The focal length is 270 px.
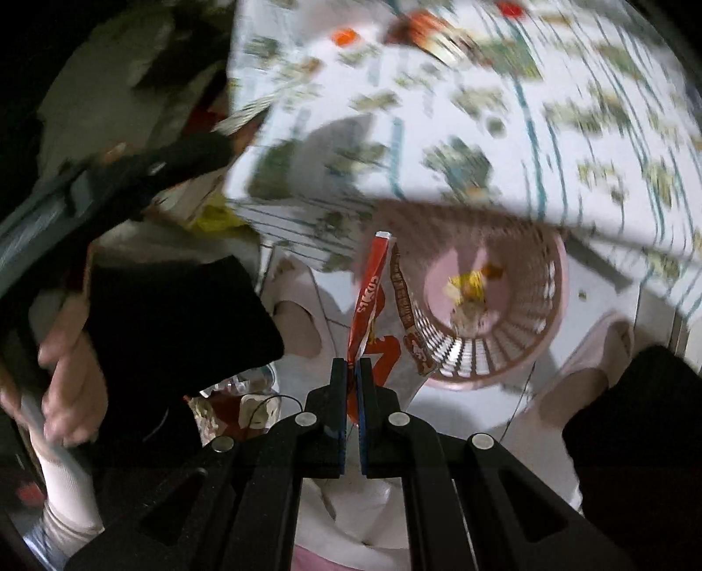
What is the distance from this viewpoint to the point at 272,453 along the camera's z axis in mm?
64

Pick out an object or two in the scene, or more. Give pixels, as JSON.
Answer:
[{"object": "pink basket", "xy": [504, 333]}]

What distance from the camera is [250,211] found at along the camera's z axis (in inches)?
11.98

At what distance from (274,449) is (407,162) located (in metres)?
0.188

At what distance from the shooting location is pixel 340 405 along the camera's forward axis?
3.60 inches

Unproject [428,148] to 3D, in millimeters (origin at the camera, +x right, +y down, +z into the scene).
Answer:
(57, -106, 168)

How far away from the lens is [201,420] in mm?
462

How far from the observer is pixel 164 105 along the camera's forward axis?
507 mm

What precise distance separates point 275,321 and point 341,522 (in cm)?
53.5

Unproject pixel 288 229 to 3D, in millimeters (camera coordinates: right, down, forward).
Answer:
(-84, -91, 352)

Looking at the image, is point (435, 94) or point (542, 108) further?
point (435, 94)

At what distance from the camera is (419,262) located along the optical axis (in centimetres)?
45.8

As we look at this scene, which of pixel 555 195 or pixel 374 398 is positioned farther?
pixel 555 195

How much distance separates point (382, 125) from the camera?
186mm

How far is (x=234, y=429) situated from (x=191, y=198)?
59.9 centimetres

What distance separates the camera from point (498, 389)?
16.50 inches

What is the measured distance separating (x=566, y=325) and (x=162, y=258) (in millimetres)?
780

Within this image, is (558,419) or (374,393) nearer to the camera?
(374,393)
